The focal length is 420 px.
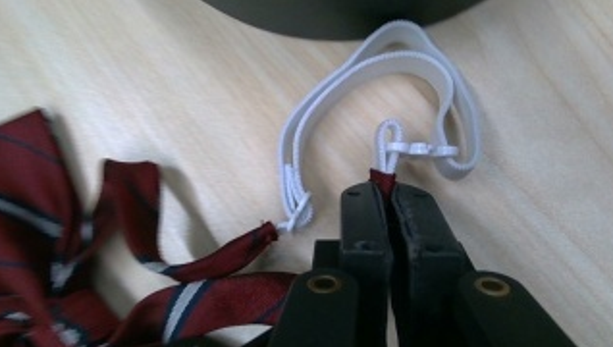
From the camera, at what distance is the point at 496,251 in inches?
4.36

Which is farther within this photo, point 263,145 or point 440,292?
point 263,145

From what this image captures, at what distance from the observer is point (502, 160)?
114mm

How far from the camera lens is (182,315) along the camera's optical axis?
3.76 inches

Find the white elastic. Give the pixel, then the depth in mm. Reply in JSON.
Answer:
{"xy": [384, 64], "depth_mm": 119}

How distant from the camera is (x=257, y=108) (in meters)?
0.127

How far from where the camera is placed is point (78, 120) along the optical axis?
0.135 metres

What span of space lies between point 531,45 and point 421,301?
0.088 meters

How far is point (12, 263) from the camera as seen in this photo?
0.116m

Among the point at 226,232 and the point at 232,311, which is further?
the point at 226,232

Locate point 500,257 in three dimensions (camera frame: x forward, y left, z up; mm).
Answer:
(110, -53, -23)

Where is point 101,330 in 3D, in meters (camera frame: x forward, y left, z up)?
(0.112, 0.053, -0.041)

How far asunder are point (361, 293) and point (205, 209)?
0.067 metres

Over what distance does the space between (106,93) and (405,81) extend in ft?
0.299

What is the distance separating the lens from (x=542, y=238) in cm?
10.9

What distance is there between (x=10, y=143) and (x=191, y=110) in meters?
0.052

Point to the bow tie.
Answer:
(39, 272)

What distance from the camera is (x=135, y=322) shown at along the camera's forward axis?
0.112 meters

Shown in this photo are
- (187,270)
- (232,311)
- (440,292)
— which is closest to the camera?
(440,292)
